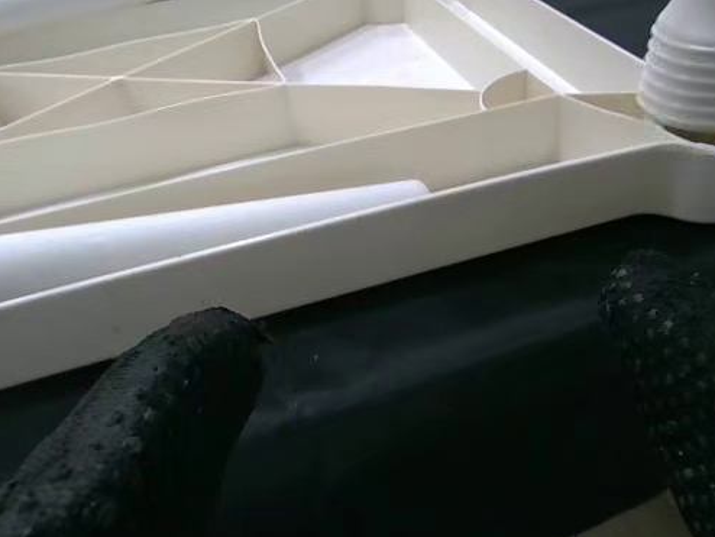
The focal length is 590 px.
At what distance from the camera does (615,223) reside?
0.687ft

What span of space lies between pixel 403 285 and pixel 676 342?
12.8cm

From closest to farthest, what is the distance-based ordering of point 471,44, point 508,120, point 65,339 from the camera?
point 65,339 → point 508,120 → point 471,44

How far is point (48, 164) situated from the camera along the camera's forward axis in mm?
254

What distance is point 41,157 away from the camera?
25.3cm

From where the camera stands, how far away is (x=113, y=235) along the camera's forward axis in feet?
0.617

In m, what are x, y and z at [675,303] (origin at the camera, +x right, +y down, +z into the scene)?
(0.044, 0.005, 0.078)

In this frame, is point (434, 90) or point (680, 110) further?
point (434, 90)

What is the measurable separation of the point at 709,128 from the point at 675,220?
34mm

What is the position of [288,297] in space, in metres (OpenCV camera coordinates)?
(-0.022, 0.009, 0.187)

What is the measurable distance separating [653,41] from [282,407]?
174mm

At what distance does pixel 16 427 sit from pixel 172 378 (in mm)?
133

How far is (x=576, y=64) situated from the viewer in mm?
282

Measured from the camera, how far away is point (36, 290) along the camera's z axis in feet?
0.596

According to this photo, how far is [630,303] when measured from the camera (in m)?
0.084

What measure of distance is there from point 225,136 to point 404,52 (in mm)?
139

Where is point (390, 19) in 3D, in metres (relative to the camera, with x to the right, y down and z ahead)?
(0.022, -0.163, 0.384)

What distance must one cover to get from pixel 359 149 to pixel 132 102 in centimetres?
13.5

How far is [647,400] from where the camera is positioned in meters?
0.081

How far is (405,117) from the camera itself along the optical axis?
0.827 ft

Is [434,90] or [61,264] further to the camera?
[434,90]

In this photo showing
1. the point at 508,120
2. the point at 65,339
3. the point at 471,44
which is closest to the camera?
the point at 65,339
